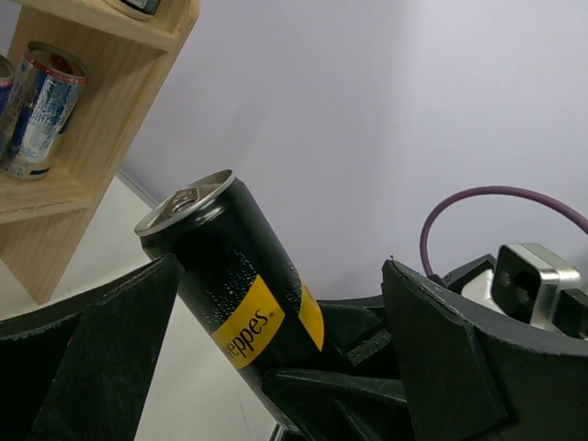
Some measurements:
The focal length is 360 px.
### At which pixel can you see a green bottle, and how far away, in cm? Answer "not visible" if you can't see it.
not visible

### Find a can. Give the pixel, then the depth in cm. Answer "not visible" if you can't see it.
[233, 276], 16 cm

